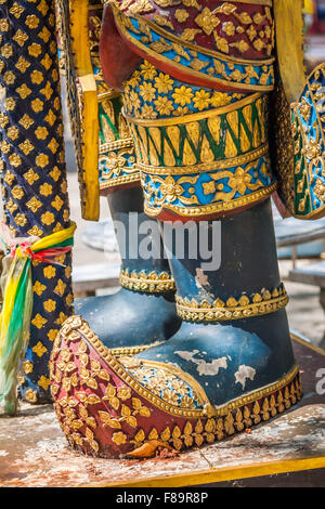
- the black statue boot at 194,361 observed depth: 11.4 ft.
